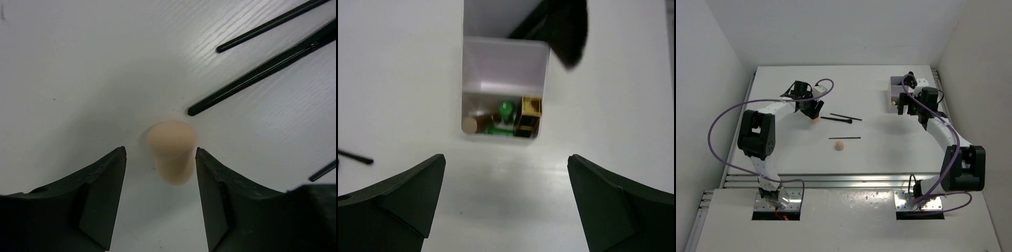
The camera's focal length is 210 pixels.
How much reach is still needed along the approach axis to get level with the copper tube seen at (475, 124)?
About 7.6 cm.

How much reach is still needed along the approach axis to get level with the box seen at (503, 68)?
About 16.3 cm.

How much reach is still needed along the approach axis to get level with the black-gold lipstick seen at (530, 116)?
About 7.7 cm.

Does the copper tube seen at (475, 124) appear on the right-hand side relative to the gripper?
No.

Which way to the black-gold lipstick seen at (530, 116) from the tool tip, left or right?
Right.

